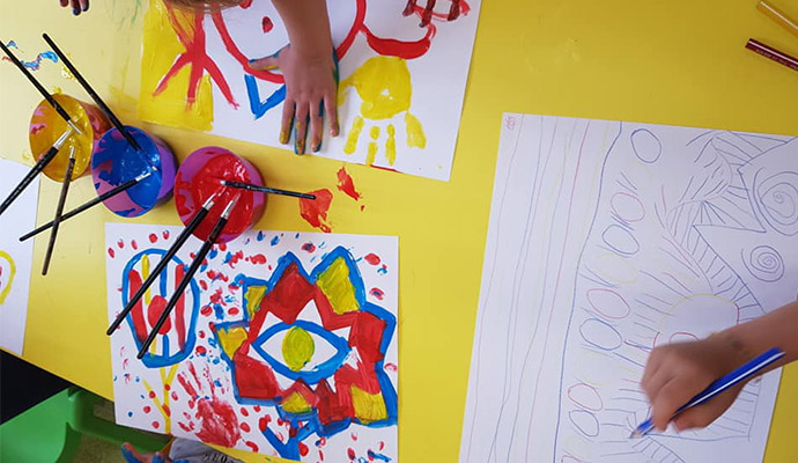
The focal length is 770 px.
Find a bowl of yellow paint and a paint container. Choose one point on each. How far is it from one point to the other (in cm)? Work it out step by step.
Bowl of yellow paint: pixel (57, 127), depth ≈ 84.2 cm
Paint container: pixel (209, 183), depth ≈ 79.0 cm
Difference across the image ≈ 19.1 cm
Depth difference = 84.2 - 79.0 = 5.2 cm
Straight-line distance = sqrt(difference across the image^2 + depth difference^2) = sqrt(19.1^2 + 5.2^2) = 19.8 cm
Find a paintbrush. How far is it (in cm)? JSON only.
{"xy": [187, 277], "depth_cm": 72.9}
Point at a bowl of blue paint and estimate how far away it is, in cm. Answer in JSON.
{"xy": [131, 168], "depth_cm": 81.9}
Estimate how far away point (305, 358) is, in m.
0.78
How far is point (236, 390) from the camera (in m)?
0.81
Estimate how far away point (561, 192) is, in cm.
69.3
